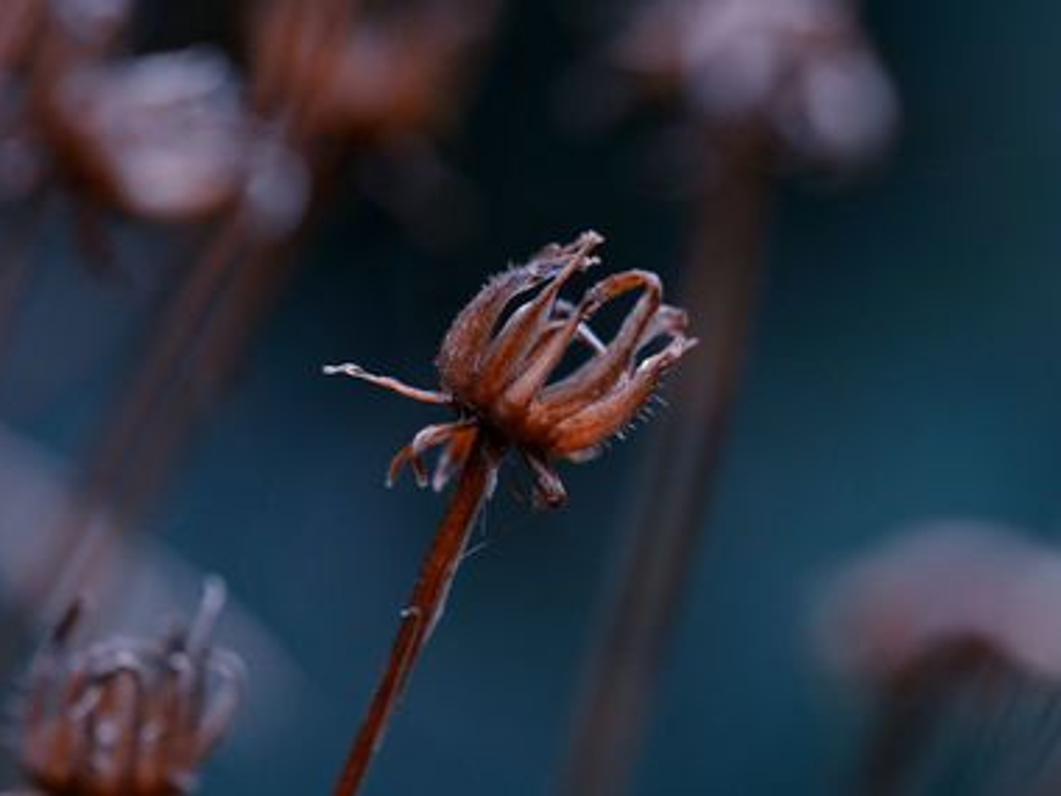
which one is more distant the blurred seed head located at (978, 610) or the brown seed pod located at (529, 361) the blurred seed head
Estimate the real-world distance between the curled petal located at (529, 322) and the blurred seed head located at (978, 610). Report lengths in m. around 0.089 m
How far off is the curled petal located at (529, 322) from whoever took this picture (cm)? around 14.3 cm
